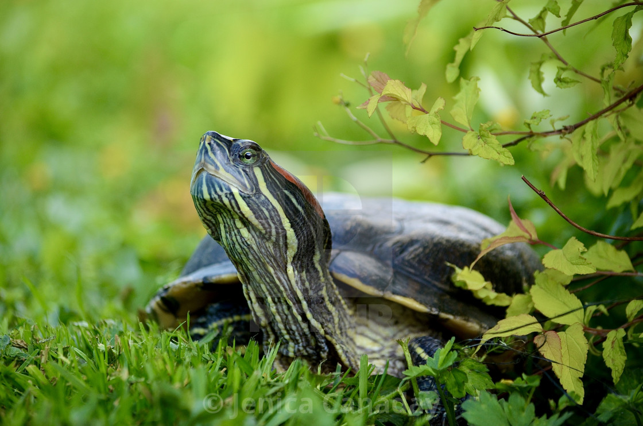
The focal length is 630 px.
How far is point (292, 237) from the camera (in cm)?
26.0
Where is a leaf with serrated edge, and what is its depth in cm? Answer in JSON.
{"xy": [588, 149], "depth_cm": 24.3}
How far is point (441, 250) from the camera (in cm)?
30.4
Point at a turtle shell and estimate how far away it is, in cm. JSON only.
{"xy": [378, 264], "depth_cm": 29.2}
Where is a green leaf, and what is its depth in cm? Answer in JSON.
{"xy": [566, 356], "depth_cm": 23.3}
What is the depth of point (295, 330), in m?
0.28
